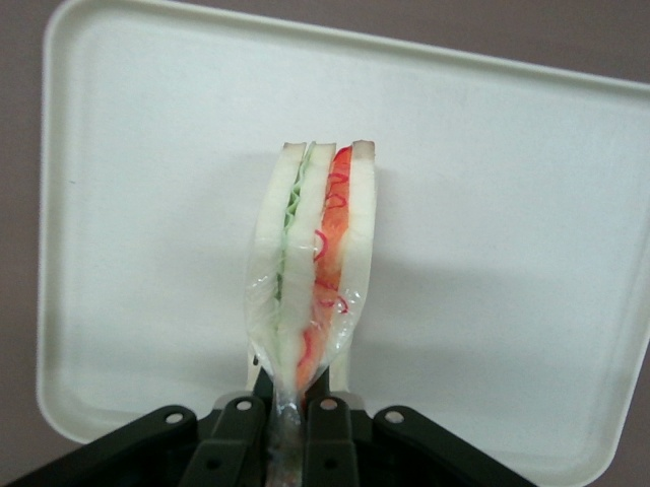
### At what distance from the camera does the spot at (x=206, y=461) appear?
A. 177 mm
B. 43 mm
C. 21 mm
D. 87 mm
D.

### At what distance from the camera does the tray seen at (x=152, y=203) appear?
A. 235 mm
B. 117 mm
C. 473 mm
A.

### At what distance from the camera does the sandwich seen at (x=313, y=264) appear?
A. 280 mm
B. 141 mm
B.

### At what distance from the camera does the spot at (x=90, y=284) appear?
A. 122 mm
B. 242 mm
B.

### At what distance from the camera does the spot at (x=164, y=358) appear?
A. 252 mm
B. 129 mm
A.

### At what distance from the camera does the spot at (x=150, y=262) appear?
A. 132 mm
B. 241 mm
B.

